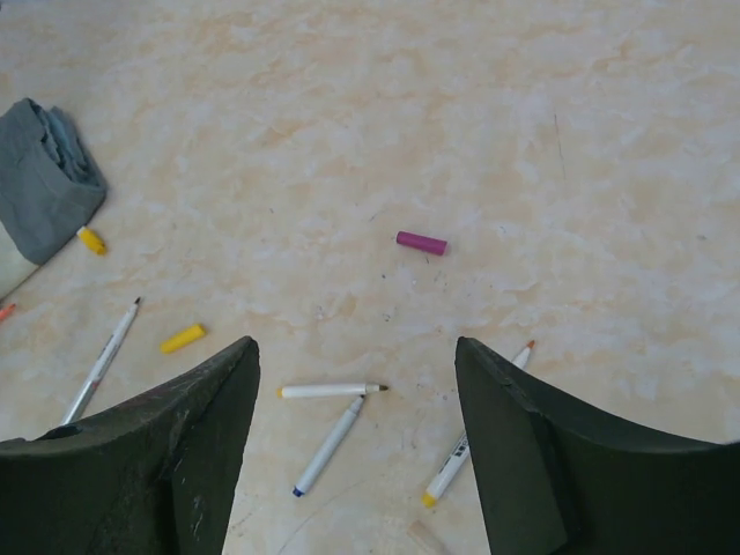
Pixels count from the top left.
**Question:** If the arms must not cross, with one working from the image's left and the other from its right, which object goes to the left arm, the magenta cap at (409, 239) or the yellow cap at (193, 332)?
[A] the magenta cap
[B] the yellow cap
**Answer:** [B] the yellow cap

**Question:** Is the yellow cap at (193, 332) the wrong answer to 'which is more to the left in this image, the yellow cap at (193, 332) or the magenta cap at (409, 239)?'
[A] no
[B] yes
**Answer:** [A] no

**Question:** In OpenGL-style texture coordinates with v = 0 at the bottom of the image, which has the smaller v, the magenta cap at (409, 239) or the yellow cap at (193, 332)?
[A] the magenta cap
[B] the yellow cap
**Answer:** [B] the yellow cap

